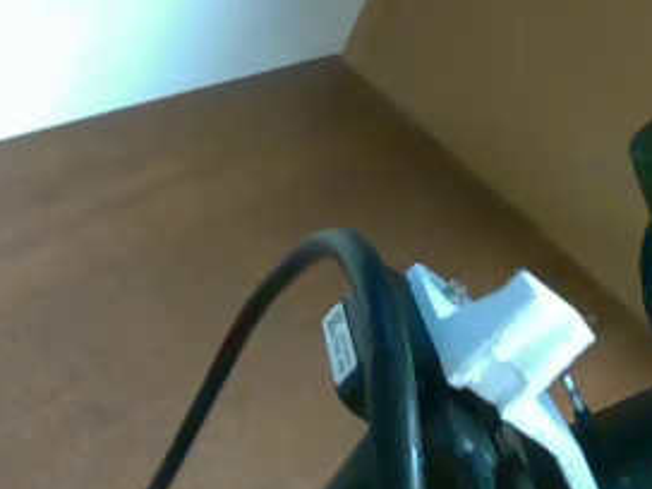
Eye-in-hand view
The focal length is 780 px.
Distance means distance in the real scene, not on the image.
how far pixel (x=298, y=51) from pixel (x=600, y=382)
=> Approximately 52.3 centimetres.
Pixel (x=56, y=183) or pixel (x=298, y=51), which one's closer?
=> Pixel (x=56, y=183) is nearer.
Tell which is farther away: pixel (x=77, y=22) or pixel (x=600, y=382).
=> Pixel (x=600, y=382) is the more distant one.
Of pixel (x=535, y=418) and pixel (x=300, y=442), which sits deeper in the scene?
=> Farther: pixel (x=300, y=442)
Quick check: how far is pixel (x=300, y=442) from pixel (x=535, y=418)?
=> Around 44.0 centimetres, point to point.
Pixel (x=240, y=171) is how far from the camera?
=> Approximately 80.3 centimetres.
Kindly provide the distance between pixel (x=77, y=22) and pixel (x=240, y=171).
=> Around 20.5 centimetres, point to point.
